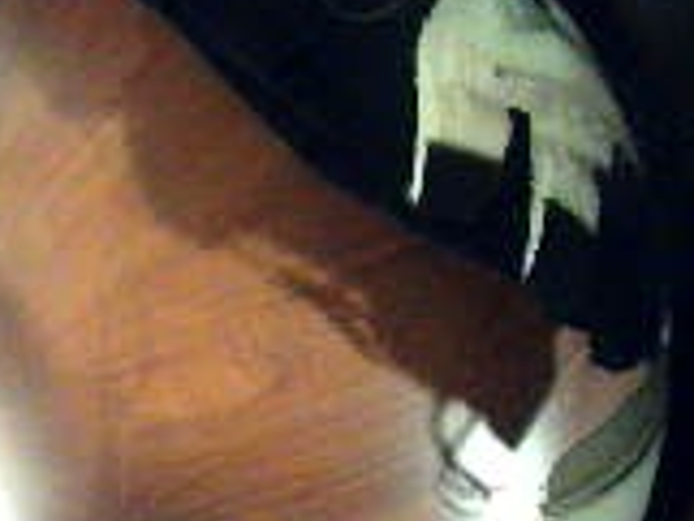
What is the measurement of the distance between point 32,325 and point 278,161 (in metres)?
0.171

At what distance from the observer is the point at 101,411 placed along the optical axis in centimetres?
13.1

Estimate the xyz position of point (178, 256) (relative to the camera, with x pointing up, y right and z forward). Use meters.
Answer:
(0.004, -0.070, 0.133)

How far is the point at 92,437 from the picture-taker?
0.428 ft

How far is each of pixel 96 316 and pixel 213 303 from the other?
67mm

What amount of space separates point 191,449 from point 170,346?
0.056 meters

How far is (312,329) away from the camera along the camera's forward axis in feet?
0.447

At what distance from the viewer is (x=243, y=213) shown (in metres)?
0.135

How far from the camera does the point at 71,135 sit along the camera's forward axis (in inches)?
5.13

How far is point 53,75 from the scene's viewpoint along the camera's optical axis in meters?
0.130

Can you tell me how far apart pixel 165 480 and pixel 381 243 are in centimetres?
15.6

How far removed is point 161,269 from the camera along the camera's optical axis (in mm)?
133

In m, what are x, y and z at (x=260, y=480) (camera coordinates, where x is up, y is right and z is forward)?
(-0.101, -0.028, 0.136)

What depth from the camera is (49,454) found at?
0.128 m

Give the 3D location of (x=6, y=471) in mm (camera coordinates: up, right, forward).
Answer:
(-182, -253, 125)

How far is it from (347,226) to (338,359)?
0.051 metres

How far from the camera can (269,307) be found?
13.6 cm

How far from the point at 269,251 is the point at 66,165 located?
0.389ft
